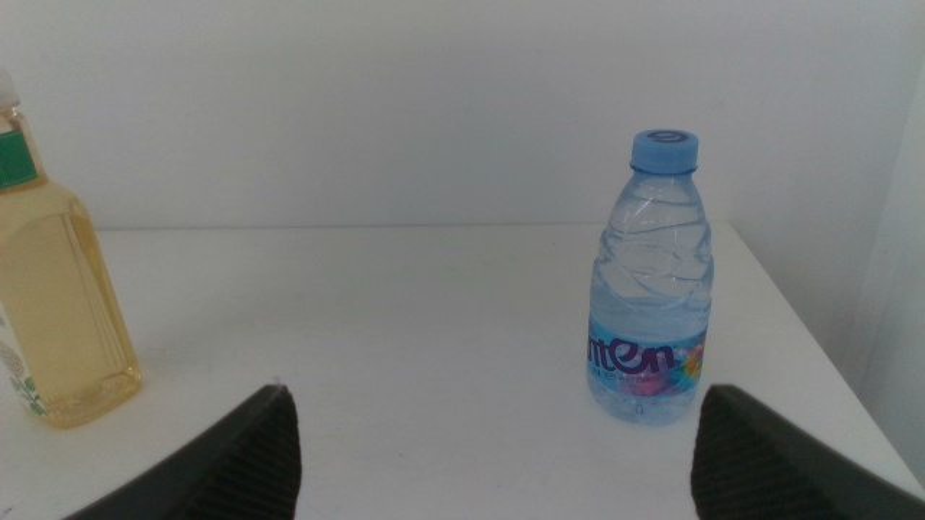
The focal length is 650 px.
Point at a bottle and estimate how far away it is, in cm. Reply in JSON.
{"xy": [654, 265], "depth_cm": 33.2}
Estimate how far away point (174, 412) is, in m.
0.403
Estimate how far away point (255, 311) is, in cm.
50.6
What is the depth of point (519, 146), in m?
0.607
